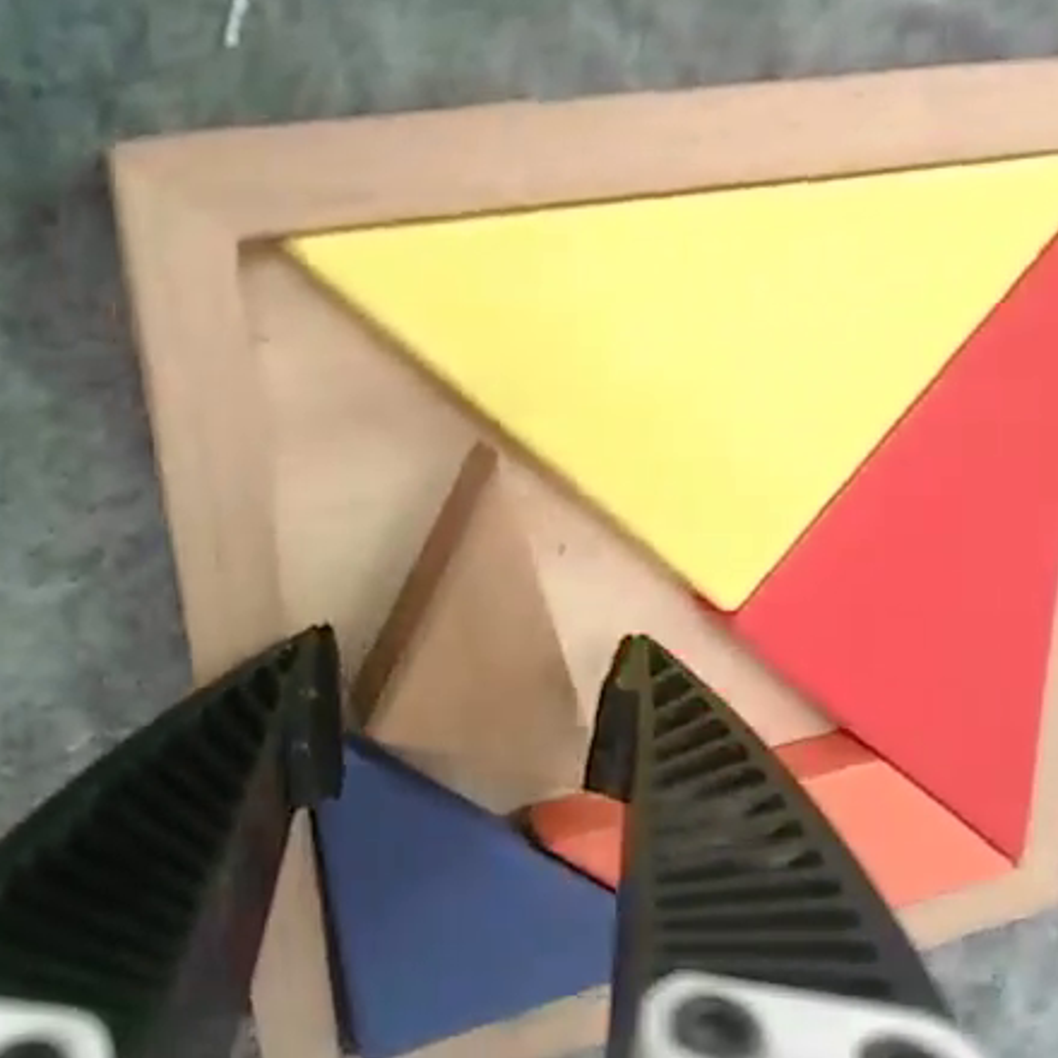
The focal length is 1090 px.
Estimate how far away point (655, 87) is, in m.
0.123
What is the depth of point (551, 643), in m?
0.134
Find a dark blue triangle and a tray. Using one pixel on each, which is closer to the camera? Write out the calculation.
Dark blue triangle: pixel (446, 905), depth ≈ 13.9 cm
Tray: pixel (176, 400), depth ≈ 11.1 cm
Compare the depths: 11.1 < 13.9
Closer: tray
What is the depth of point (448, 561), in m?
0.127
